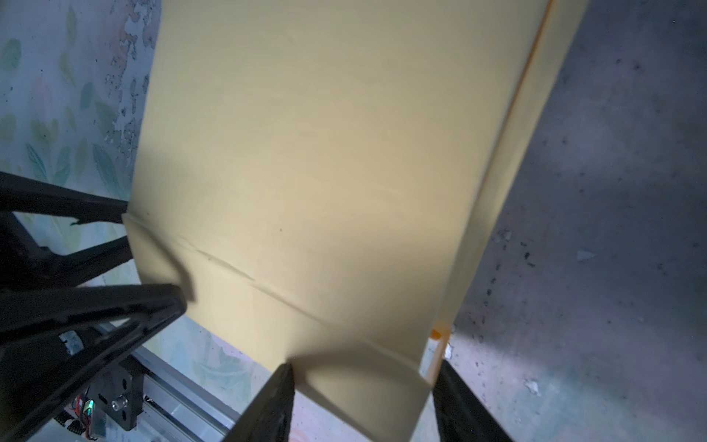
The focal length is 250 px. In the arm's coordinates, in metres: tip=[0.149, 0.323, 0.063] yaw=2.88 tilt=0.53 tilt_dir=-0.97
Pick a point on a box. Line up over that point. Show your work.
Box: pixel (325, 153)
Going straight down, the gripper lands at: (357, 374)
Gap right in the image ≈ -0.005 m
Gap up in the image ≈ 0.074 m
Image right, in the arm's axes = (cos(yaw), sin(yaw)) = (cos(2.88), sin(2.88)) = (-0.966, 0.259)
Image up, in the arm's axes = (-sin(yaw), cos(yaw)) = (-0.259, -0.966)
Move = gap right · image right + gap up · image up = -0.005 · (-0.966, 0.259) + 0.074 · (-0.259, -0.966) = (-0.014, -0.073) m
Goal = tip + move = (0.149, 0.323) + (-0.014, -0.073) = (0.135, 0.250) m
Length of the move = √((-0.014)² + (-0.073)²) = 0.074 m
Lined up before the move (within 0.02 m)? 0.074 ≥ 0.02, so no
